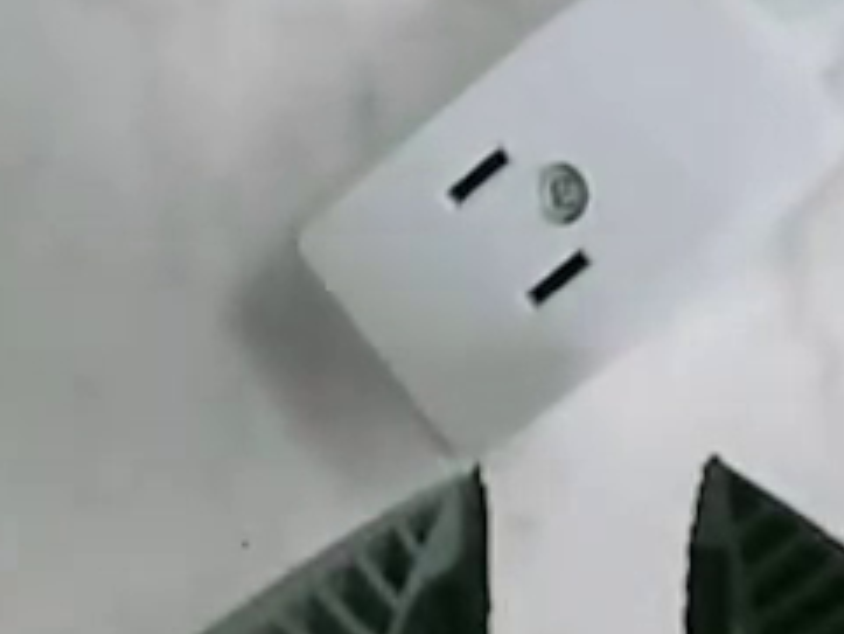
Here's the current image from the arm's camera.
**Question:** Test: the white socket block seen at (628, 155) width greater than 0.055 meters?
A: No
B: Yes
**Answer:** A

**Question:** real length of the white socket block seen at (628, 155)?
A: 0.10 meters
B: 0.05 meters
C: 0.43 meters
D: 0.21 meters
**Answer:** B

